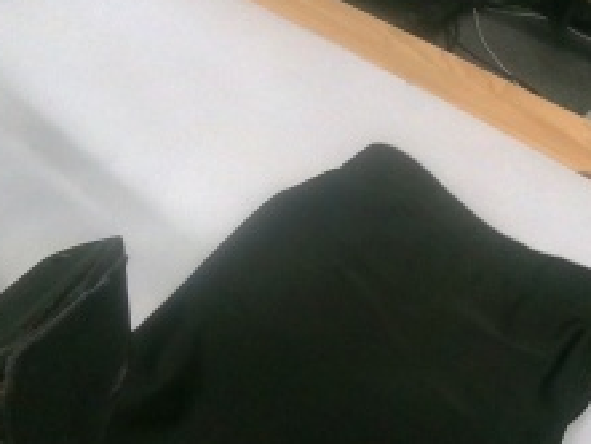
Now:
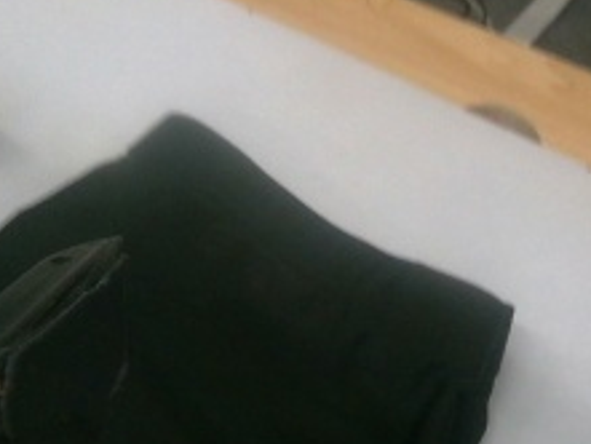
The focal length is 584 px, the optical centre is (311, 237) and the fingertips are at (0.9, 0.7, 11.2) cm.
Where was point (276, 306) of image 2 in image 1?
[458, 276]
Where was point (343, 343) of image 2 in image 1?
[507, 302]
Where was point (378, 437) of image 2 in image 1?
[534, 362]
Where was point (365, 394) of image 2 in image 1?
[523, 336]
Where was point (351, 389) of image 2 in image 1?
[513, 333]
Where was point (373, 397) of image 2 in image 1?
[529, 338]
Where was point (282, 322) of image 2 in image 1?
[462, 286]
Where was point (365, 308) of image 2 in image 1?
[523, 281]
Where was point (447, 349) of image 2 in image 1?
[582, 311]
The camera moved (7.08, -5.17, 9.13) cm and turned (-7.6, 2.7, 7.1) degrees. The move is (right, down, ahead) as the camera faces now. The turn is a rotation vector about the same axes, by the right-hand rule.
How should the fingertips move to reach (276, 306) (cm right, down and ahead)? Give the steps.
In image 1: (458, 276)
Lens distortion: small
With the camera's turn undone = (458, 276) rotated by (7.6, -2.7, -7.1) degrees = (428, 182)
Parallax in x = 428 - 276 = 152 px
Pixels from centre = 428 - 311 = 117 px
Depth = (focal length * move right - pixels from centre * move ahead) / parallax = (584 * 7.08 - 117 * 9.13) / 152 = (4134.72 - 1068.21) / 152 = 3066.51 / 152 = 20.2 cm
Right of the camera = (x - centre x) * depth / focal length = (276 - 311) * 20.2 / 584 = -1.2 cm
Down from the camera = (y - centre y) * depth / focal length = (306 - 237) * 20.2 / 584 = 2.4 cm
Offset = (right, down, depth) - fingertips = (-1.2, 2.4, 20.2) - (0.9, 0.7, 11.2) = (-2.1, 1.7, 9.0) cm
Between the fingers? no
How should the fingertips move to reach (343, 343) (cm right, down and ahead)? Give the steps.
In image 1: (507, 302)
Lens distortion: small
With the camera's turn undone = (507, 302) rotated by (7.6, -2.7, -7.1) degrees = (478, 202)
Parallax in y = 202 - 343 = -141 px
Pixels from centre = 202 - 237 = -35 px
Depth = (focal length * move down - pixels from centre * move ahead) / parallax = (584 * (-5.17) - (-35) * 9.13) / (-141) = (-3019.28 - (-319.55)) / (-141) = -2699.73 / (-141) = 19.1 cm
Right of the camera = (x - centre x) * depth / focal length = (343 - 311) * 19.1 / 584 = 1.0 cm
Down from the camera = (y - centre y) * depth / focal length = (343 - 237) * 19.1 / 584 = 3.5 cm
Offset = (right, down, depth) - fingertips = (1.0, 3.5, 19.1) - (0.9, 0.7, 11.2) = (0.1, 2.8, 7.9) cm
Between the fingers? no
